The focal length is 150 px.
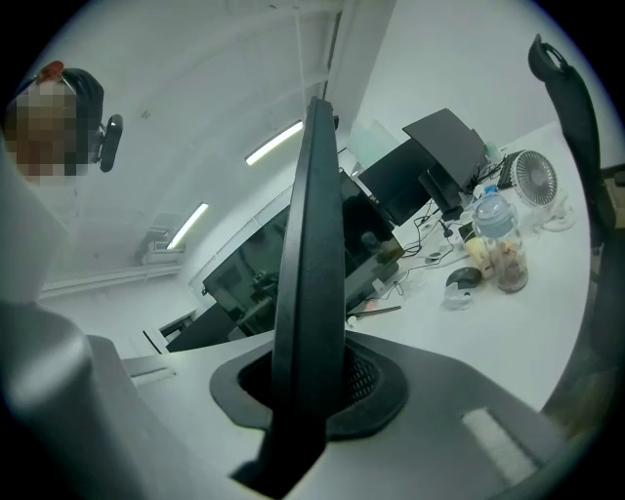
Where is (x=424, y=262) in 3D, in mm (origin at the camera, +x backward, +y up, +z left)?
(-486, -40, -425)

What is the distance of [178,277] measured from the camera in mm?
2975

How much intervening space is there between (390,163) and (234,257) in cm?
94.8

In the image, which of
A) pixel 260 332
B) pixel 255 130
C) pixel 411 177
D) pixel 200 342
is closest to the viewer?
pixel 260 332

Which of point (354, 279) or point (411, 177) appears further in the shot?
point (411, 177)

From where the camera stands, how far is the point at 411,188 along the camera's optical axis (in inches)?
28.91

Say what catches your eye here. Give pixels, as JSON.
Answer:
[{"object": "bottle", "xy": [494, 219]}, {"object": "keyboard", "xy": [507, 171]}]

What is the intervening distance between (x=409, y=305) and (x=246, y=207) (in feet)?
11.031

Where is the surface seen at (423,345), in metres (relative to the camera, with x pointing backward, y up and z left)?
(-0.243, -0.203, -0.238)

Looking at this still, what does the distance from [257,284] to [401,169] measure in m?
0.972

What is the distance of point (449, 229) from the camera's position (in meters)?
0.442

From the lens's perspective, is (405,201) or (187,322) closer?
(405,201)

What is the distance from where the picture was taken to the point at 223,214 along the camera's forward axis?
3.001 m

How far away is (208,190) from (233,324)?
10.350 ft

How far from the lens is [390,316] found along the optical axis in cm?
40.4

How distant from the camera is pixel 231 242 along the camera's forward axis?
3.002m

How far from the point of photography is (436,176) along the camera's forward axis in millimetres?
563

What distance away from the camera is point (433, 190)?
0.597 meters
